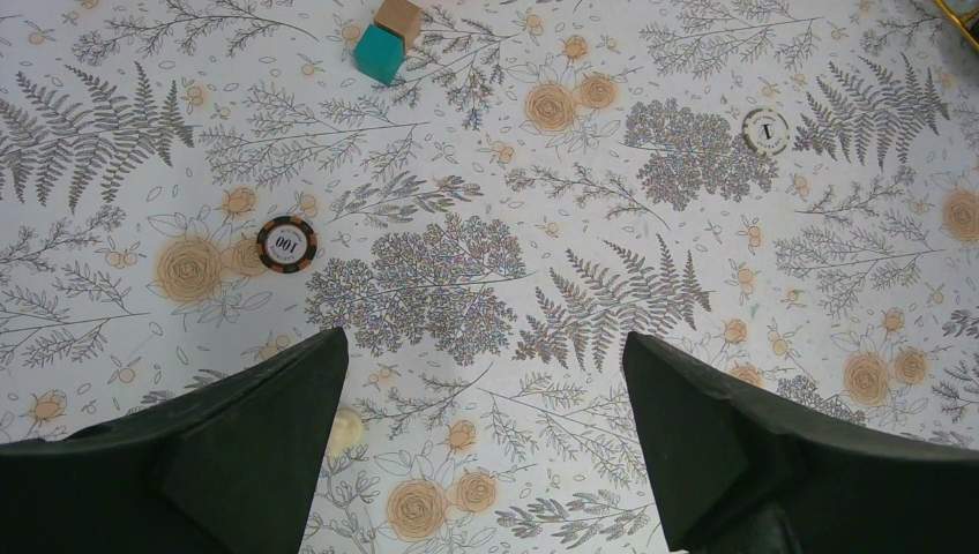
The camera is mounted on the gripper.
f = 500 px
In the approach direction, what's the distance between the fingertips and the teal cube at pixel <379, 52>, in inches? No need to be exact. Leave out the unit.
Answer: 10
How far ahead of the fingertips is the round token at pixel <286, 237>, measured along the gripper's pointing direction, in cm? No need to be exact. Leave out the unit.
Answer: 16
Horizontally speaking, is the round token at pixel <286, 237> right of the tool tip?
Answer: No.
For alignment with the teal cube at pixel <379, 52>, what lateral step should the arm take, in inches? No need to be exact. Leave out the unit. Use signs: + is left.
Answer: 3
